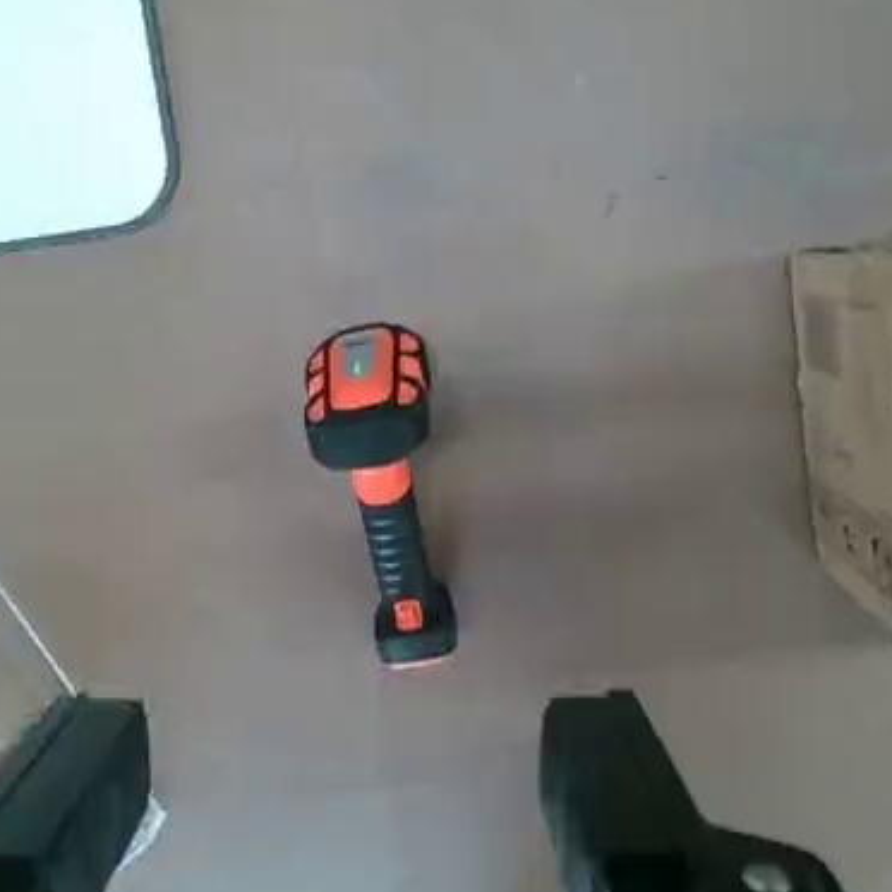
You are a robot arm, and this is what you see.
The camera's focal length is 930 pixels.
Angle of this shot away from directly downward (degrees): 12
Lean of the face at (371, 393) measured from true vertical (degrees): 27
